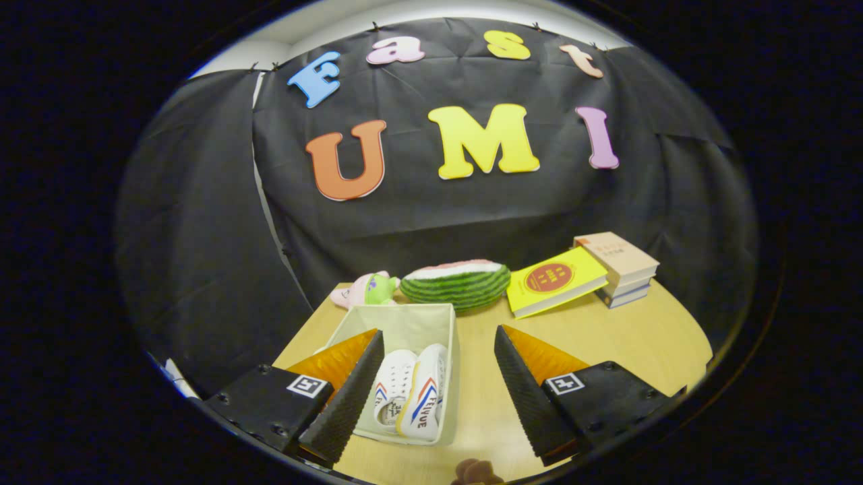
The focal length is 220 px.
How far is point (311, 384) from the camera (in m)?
0.060
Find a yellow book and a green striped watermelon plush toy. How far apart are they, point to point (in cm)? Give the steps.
Yellow book: pixel (561, 278), depth ≈ 50.2 cm
Green striped watermelon plush toy: pixel (466, 283), depth ≈ 49.6 cm
Offset in the image plane ≈ 26.3 cm
Depth offset = 50.2 - 49.6 = 0.6 cm
Total distance = √(offset in the image plane² + depth offset²) = √(26.3² + 0.6²) = 26.3 cm
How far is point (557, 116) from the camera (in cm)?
57.8
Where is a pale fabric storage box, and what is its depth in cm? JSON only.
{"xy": [418, 325], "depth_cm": 34.8}
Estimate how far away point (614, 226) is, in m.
0.715
